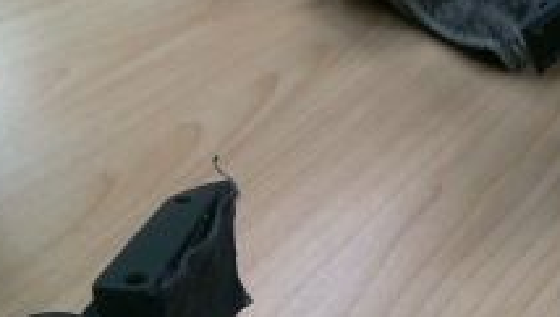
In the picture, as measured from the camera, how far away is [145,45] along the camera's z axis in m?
0.28

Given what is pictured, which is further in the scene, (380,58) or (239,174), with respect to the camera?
(380,58)

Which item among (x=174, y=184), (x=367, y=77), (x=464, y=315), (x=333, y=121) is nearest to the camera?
(x=464, y=315)

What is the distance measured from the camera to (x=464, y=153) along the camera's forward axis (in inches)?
9.75

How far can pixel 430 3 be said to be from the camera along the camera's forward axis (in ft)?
0.97

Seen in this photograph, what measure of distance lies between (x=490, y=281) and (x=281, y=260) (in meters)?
0.08

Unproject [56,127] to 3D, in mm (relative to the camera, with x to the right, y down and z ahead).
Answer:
(-88, -12, 239)

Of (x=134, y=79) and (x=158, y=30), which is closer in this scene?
(x=134, y=79)

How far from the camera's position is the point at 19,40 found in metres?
0.28

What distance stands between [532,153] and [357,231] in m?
0.10

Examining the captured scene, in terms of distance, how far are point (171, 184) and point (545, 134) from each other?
173mm

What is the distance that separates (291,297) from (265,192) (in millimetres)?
47

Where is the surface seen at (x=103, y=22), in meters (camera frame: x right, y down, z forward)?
(-0.083, -0.064, 0.290)

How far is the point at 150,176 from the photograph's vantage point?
22.5 cm

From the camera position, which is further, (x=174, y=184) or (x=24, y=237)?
(x=174, y=184)

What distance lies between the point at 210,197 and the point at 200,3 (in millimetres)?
232

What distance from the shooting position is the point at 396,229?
0.21 meters

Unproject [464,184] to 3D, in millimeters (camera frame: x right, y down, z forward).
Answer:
(78, 11, 234)

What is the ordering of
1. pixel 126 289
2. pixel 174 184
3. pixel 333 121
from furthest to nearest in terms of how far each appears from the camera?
pixel 333 121
pixel 174 184
pixel 126 289

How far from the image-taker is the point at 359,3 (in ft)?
1.06

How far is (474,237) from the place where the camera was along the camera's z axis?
0.21 metres

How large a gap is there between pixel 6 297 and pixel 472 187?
0.578ft

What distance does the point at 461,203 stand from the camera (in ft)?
0.74
